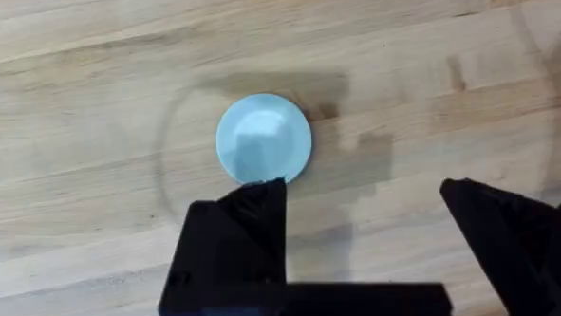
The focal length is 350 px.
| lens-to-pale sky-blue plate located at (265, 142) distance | 17 inches |
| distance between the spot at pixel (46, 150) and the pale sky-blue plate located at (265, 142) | 10 inches |
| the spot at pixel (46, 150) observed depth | 16 inches |
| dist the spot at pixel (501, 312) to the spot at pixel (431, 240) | 6 inches |
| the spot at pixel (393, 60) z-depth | 17 inches |
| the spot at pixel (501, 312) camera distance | 18 inches |
